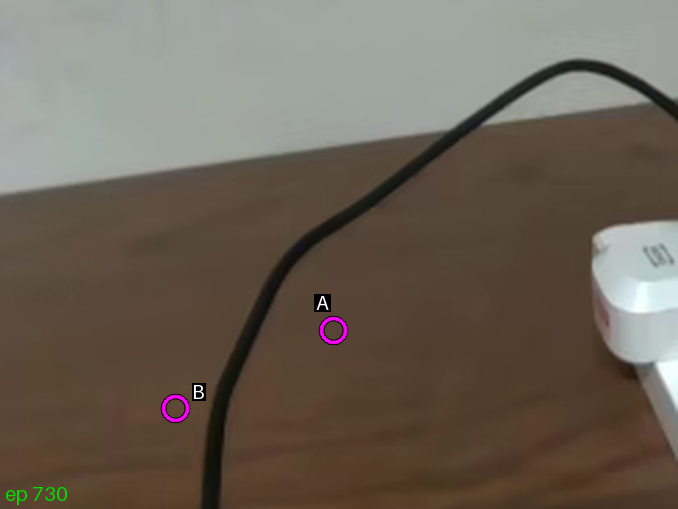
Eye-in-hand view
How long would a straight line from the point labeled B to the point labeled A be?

around 8 cm

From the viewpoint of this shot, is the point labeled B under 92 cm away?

yes

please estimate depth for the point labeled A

around 44 cm

